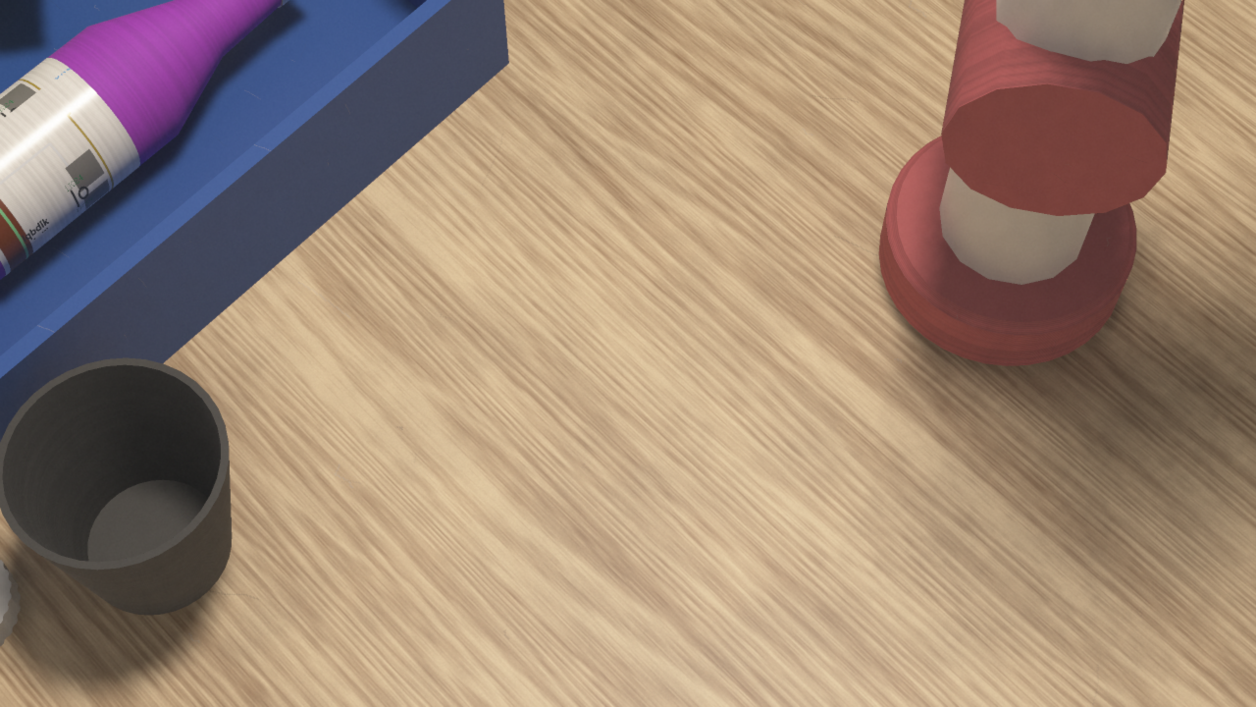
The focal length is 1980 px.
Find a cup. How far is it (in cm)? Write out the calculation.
Location: (123, 482)
Edge pixels: (115, 358), (115, 606)
Apparent span = 606 - 358 = 248 px
Real span ~ 9.6 cm
Distance from the camera = focal length * real span / apparent span = 1980 * 9.6 / 248 = 76.6 cm
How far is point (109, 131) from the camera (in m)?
0.840
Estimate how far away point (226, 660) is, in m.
0.782
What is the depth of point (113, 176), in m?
0.853
